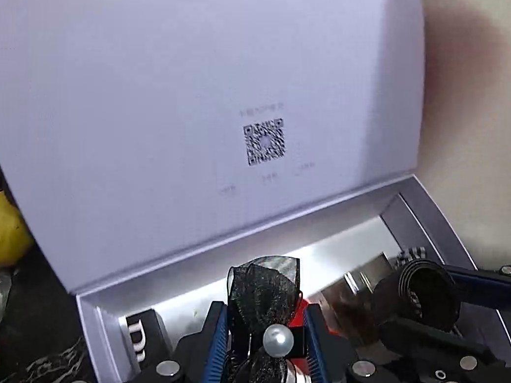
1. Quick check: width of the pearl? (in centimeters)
1.0 cm
